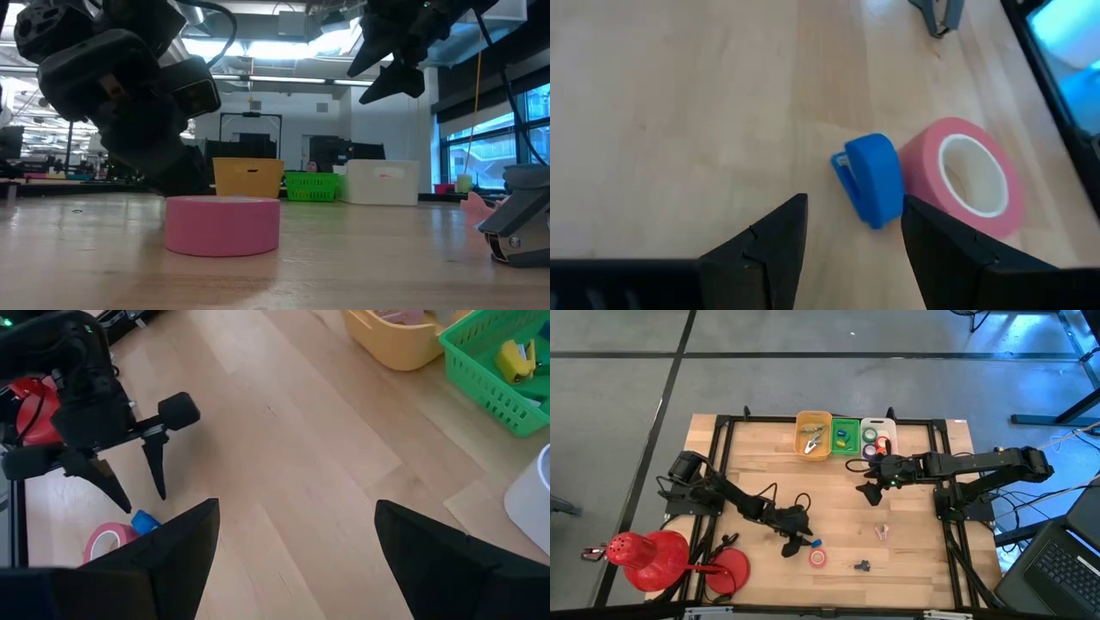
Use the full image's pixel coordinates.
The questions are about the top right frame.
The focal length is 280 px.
(1) In the image, to point at the small blue plastic stapler located at [872, 179], up or down for the end effector?
Solution: up
